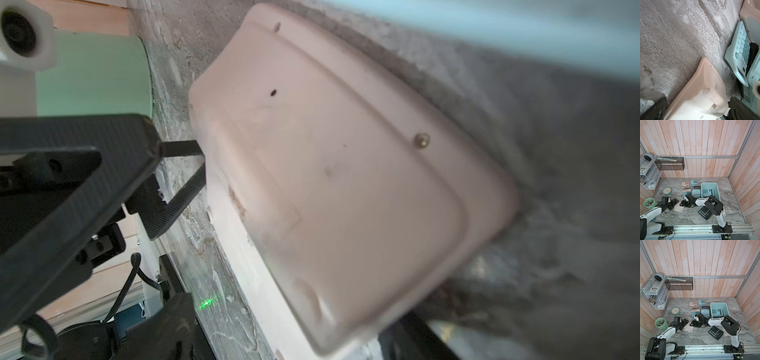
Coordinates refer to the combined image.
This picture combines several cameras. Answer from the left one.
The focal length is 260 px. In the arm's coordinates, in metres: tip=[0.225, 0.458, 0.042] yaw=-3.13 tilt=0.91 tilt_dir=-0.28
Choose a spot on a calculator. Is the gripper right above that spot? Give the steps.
Calculator: at (333, 171)
Spot straight below the gripper: (339, 274)
Gap right in the picture ≈ 0.014 m, ignoring height (the point only appears left of the landing spot because of the viewpoint)
Gap up in the picture ≈ 0.050 m
Picture right, in the arm's axes = (cos(yaw), sin(yaw)) = (cos(-3.13), sin(-3.13)) = (-1.000, -0.012)
Picture up, in the arm's axes = (-sin(yaw), cos(yaw)) = (0.012, -1.000)
Move = gap right × picture right + gap up × picture up = 0.014 × (-1.000, -0.012) + 0.050 × (0.012, -1.000) = (-0.013, -0.050) m
New position = tip + move = (0.225, 0.458) + (-0.013, -0.050) = (0.212, 0.408) m
Length of the move = √((-0.013)² + (-0.050)²) = 0.052 m
Lined up (within 0.02 m)? 0.052 ≥ 0.02, so no
